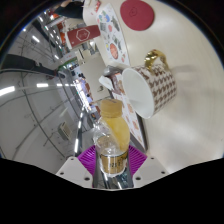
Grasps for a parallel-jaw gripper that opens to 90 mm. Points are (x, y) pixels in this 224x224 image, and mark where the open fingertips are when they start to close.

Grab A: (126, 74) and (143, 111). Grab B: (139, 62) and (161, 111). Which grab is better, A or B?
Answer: B

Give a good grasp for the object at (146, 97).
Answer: [[139, 60], [164, 113]]

